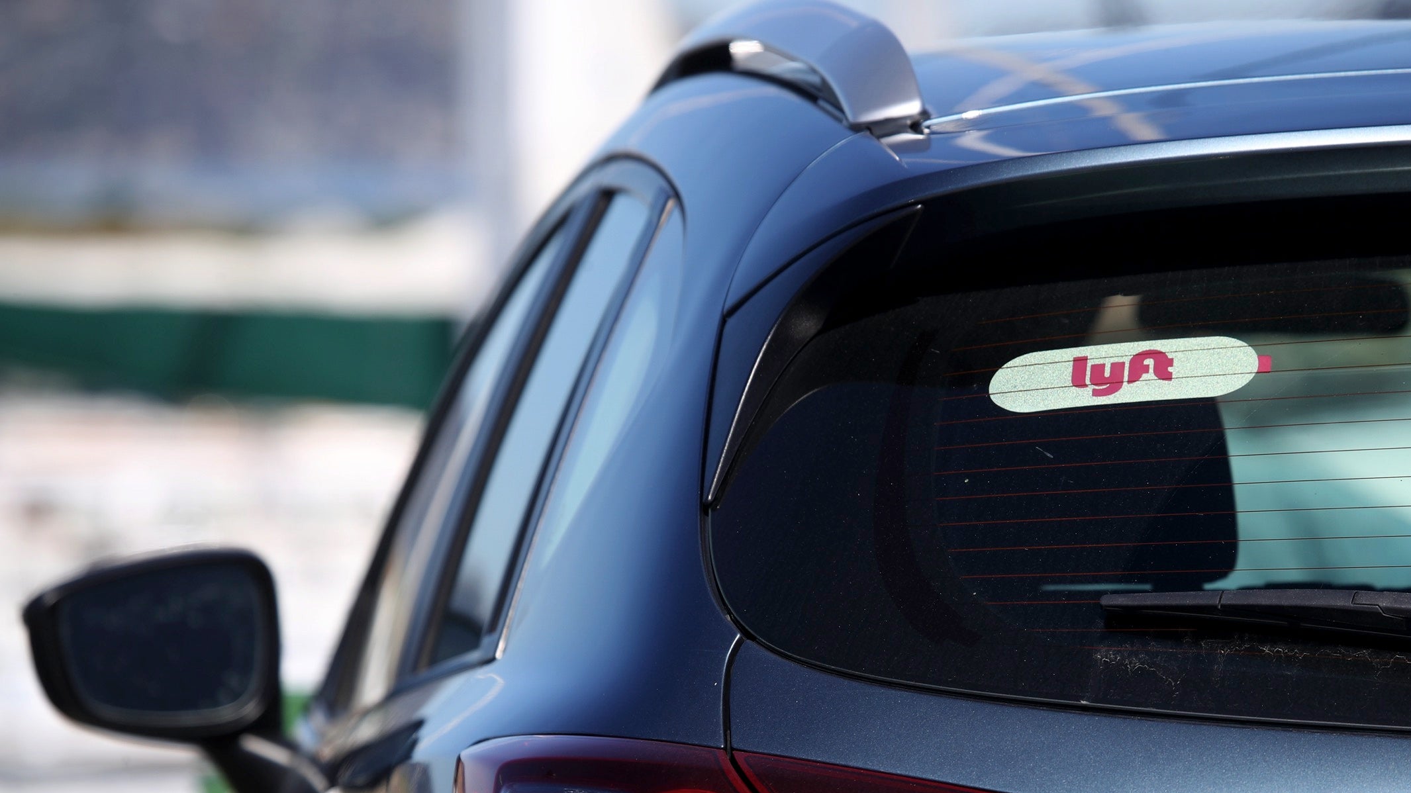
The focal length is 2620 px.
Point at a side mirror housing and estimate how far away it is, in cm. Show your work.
Position in the image: (179, 666)
Opposite edges: (64, 583), (322, 777)
Span in pixels = sqrt((322 - 64)^2 + (777 - 583)^2) = 323 px
Physical span: about 31.9 cm
Distance from the camera = focal length * physical span / span in pixels = 2620 * 31.9 / 323 = 258.8 cm
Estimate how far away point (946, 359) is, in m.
1.835
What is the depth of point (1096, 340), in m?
1.824
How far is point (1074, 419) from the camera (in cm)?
181.4
